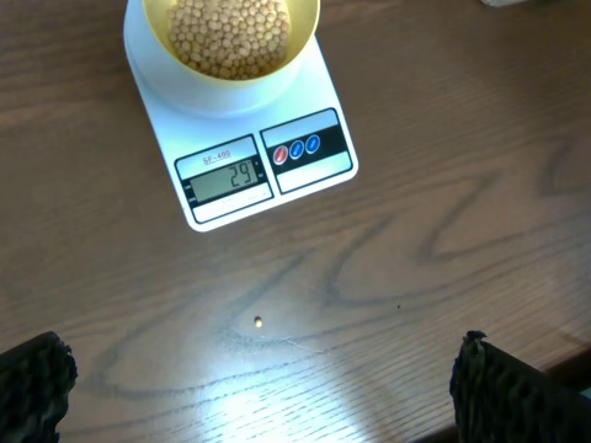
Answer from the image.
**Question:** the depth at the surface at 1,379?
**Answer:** That's 2.7 in.

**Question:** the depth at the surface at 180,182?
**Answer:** That's 12.4 in.

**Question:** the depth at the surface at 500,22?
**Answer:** That's 15.7 in.

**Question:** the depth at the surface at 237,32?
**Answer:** That's 11.7 in.

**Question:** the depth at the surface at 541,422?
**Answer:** That's 2.8 in.

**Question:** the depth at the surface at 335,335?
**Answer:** That's 13.9 in.

